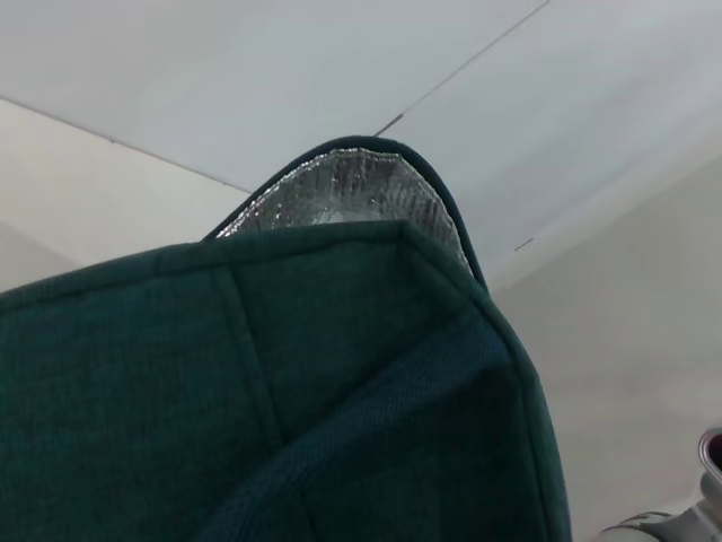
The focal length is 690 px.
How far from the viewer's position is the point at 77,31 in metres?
0.38

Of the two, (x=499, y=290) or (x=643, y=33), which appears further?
(x=499, y=290)

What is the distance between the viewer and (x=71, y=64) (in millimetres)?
398

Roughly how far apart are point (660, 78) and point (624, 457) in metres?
0.91

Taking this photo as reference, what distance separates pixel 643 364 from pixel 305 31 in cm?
124.1

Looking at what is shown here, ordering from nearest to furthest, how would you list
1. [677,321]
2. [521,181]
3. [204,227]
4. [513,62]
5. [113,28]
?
[113,28]
[204,227]
[513,62]
[521,181]
[677,321]

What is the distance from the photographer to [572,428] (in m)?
1.51

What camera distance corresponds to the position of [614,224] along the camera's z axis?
149.8 cm

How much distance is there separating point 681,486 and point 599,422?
7.82 inches

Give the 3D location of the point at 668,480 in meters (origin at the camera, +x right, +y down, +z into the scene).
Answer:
(0.654, 0.429, 1.442)

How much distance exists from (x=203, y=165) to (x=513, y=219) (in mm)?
666

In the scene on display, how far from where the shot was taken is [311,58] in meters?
0.49

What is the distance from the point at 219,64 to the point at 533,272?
3.975ft

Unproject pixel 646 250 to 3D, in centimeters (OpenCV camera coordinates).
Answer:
(62.2, -5.2, 147.2)

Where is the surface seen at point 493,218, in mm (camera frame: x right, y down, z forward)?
(212, -85, 1046)

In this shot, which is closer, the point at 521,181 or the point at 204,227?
the point at 204,227

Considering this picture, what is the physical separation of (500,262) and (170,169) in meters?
0.91

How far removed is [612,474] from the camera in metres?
1.48

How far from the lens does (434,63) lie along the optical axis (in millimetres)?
576

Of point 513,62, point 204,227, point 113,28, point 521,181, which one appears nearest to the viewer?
point 113,28

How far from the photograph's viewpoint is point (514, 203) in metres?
1.03

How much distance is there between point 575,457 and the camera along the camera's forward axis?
59.24 inches
